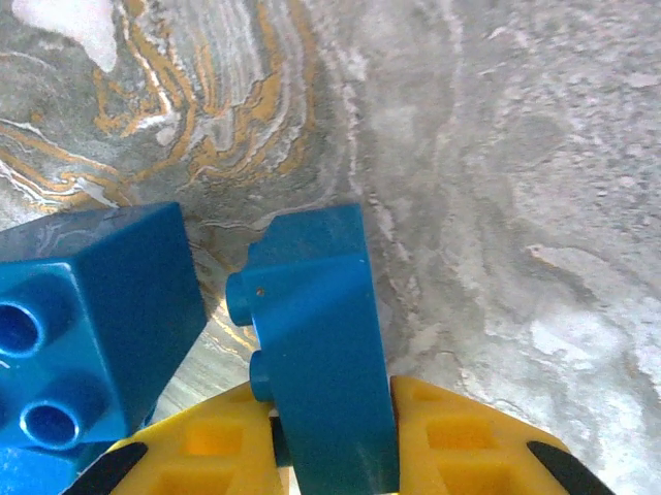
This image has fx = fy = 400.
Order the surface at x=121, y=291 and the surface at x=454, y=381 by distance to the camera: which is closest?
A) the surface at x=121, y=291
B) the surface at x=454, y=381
A)
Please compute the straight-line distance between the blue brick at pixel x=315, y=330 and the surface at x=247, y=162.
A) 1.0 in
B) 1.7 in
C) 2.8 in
B)
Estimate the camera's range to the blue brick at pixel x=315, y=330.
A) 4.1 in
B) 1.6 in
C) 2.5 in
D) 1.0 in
C)
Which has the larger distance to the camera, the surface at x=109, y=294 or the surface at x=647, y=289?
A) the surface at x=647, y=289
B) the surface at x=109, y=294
A)
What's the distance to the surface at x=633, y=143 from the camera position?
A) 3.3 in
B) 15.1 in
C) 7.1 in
A)
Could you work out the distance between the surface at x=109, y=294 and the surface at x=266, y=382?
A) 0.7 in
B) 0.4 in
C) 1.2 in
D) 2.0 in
C)
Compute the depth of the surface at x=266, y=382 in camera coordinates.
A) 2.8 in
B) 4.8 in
A)
